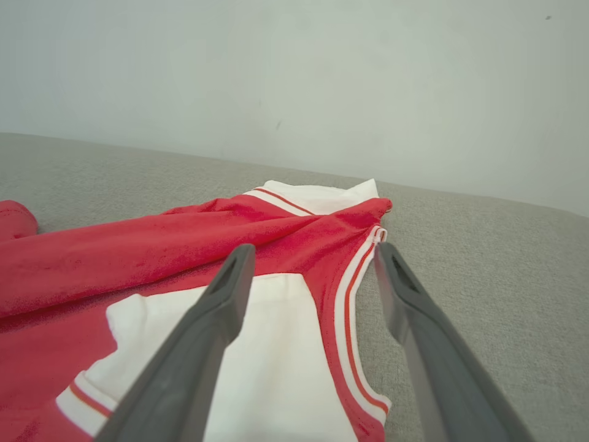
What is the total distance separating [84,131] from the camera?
68.4 cm

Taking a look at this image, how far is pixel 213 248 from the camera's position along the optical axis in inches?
9.28

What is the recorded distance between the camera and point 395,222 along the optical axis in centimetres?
30.1

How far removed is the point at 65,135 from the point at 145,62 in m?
0.286

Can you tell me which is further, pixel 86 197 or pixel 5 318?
pixel 86 197

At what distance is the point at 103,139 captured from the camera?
68.3 cm

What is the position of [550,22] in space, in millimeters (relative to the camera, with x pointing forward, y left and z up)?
(379, -348, 274)

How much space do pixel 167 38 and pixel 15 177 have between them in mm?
324

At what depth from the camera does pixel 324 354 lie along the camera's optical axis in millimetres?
177

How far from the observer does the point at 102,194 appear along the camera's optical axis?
0.342 metres

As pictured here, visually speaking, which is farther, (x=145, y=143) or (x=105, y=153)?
(x=145, y=143)

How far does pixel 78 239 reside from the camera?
22.0 cm

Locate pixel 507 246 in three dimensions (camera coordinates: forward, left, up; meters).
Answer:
(0.273, -0.211, -0.024)

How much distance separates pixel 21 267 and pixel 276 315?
0.167m

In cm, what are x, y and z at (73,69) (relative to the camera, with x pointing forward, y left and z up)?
(61.5, 41.8, 28.7)

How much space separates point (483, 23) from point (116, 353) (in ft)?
1.831

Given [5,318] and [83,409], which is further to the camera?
[5,318]

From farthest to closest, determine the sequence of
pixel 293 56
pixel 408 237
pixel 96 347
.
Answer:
pixel 293 56 > pixel 408 237 > pixel 96 347

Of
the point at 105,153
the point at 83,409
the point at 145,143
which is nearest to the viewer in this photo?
the point at 83,409

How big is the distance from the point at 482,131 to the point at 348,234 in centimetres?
37.8

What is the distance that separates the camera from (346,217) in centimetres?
25.8

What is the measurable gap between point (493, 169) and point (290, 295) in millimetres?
475

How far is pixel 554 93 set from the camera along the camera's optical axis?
0.415 meters
